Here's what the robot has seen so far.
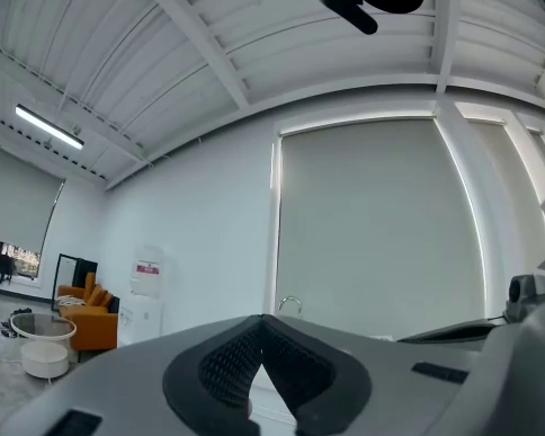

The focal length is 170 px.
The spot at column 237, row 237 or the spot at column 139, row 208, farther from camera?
the spot at column 139, row 208
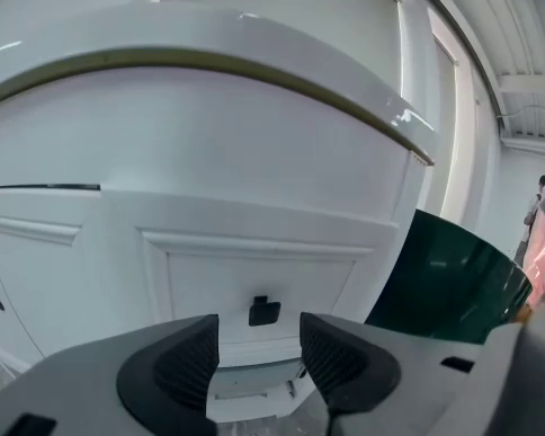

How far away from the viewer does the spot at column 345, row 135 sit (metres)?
0.15 m
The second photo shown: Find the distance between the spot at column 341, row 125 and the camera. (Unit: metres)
0.14 m
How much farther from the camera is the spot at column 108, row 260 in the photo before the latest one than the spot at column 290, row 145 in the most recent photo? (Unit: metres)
1.89 m
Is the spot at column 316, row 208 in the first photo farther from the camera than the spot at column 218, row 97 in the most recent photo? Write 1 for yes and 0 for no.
1
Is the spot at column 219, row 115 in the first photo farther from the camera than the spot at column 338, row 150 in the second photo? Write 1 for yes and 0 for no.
1
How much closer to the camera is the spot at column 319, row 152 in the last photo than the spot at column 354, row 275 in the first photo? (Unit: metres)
0.88 m
